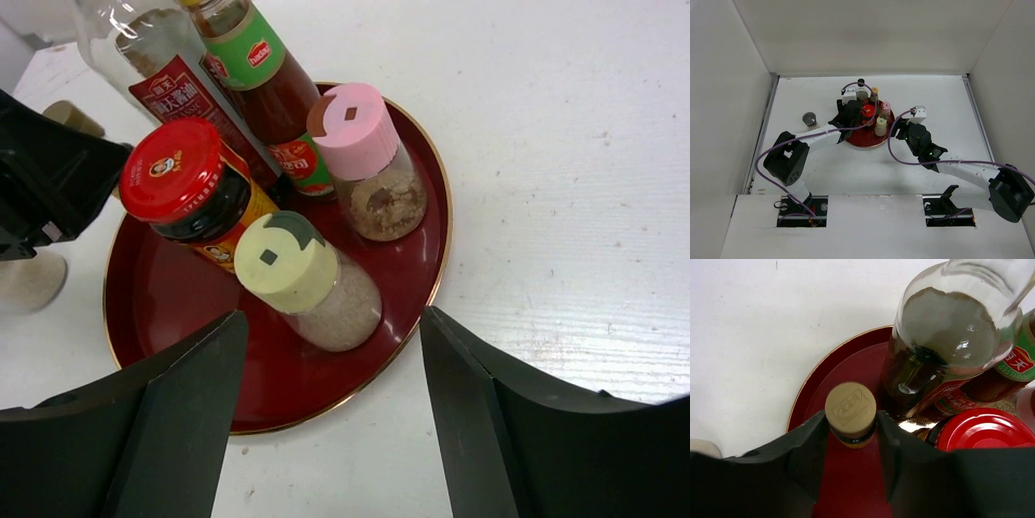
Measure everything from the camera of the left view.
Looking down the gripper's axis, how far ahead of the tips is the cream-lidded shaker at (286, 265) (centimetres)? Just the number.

5.5

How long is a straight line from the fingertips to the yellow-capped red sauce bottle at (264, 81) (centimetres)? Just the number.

16.1

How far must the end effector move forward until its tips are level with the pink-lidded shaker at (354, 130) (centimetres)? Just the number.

12.4

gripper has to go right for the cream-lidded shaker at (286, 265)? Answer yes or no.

no

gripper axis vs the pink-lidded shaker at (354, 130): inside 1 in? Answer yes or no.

yes

